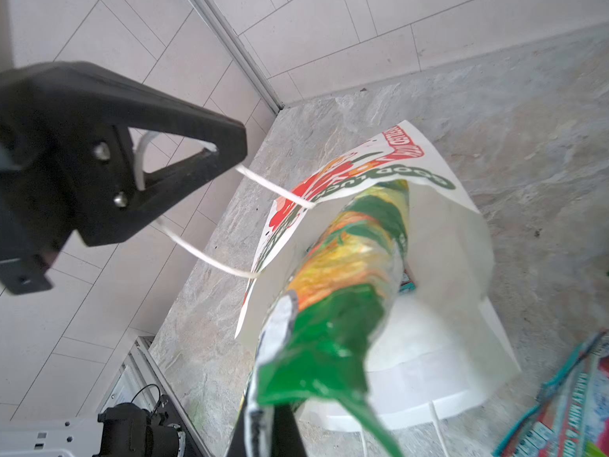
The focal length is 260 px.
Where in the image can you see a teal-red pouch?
(596, 403)

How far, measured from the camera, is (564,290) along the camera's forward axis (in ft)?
0.961

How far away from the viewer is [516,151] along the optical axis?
384 mm

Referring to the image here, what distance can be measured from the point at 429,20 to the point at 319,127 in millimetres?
246

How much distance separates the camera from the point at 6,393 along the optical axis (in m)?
0.438

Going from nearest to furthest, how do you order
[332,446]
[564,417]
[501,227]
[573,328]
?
[564,417], [573,328], [332,446], [501,227]

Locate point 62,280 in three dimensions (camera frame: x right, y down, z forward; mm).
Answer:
(-517, 102, 490)

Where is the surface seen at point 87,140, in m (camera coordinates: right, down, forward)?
(-0.083, -0.031, 0.091)

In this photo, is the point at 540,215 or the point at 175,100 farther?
the point at 540,215

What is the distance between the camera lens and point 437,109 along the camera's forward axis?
482 mm

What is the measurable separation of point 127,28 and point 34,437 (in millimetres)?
680

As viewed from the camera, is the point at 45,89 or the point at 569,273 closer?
the point at 45,89

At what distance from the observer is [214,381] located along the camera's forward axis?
440 millimetres

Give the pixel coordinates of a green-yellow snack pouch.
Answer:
(342, 277)

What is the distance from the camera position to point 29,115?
0.252 feet

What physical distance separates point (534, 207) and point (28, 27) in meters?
0.809

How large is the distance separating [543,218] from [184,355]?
59.4 centimetres

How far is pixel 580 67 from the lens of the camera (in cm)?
39.9
